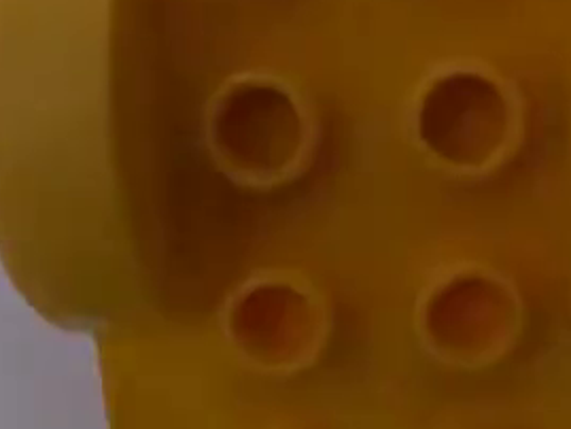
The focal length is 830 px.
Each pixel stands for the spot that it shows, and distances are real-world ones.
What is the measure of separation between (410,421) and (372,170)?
23 millimetres

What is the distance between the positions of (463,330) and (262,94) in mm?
26

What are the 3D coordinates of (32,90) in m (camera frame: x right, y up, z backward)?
(-0.018, 0.009, -0.065)

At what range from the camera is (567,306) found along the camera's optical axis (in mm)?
69

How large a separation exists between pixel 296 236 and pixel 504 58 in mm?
23

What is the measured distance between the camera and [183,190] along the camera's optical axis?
0.072 meters

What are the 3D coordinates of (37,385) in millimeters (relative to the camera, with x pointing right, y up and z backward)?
(-42, -30, -149)

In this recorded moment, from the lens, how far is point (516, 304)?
0.220 feet

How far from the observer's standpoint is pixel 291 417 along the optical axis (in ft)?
0.246

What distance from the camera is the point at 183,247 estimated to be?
7.3cm

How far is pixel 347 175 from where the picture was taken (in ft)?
0.228

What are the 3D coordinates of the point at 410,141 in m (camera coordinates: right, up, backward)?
(0.010, 0.006, -0.067)

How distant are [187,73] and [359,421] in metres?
0.034

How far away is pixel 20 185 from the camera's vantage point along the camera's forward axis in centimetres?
6.6

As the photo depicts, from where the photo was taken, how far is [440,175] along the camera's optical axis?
0.067m

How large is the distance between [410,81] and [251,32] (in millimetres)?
13

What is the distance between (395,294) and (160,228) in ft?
0.067

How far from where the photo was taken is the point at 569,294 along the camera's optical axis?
0.224 ft
